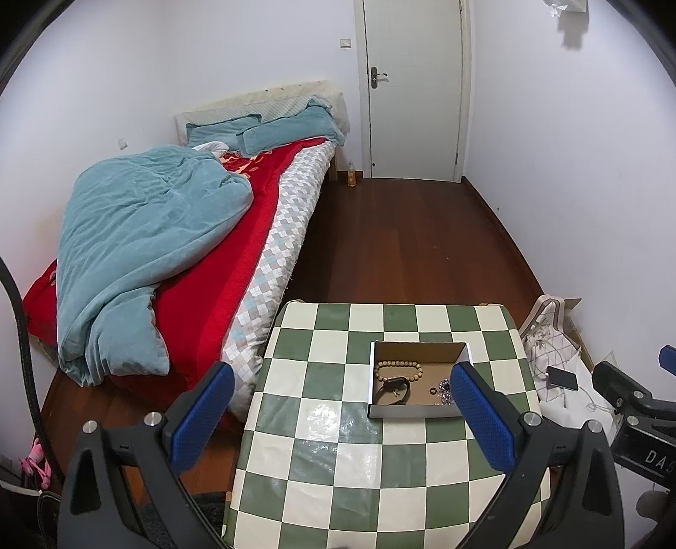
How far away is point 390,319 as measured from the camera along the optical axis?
1.885 ft

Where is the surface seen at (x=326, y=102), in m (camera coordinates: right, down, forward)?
(-0.092, -1.385, 1.783)

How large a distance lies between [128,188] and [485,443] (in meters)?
1.19

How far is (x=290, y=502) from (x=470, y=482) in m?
0.30

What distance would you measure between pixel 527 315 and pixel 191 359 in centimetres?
141.5

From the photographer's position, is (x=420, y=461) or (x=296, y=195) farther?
(x=296, y=195)

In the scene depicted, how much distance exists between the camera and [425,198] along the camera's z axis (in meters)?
1.99

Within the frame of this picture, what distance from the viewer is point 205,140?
6.182 feet

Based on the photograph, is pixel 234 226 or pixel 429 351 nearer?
pixel 429 351

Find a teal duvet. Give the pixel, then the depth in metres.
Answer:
(138, 244), 0.574 metres

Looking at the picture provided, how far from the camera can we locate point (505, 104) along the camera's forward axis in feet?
3.89

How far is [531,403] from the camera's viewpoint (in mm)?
376

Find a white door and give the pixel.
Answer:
(413, 86)

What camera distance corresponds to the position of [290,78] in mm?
1720

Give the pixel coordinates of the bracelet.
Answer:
[400, 370]

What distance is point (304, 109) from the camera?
181.9 cm

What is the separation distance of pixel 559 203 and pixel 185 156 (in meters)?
1.89

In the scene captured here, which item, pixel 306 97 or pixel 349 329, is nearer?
pixel 349 329

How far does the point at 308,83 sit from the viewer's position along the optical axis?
172.8 cm

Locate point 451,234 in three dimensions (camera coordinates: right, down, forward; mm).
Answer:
(745, -268, 1601)
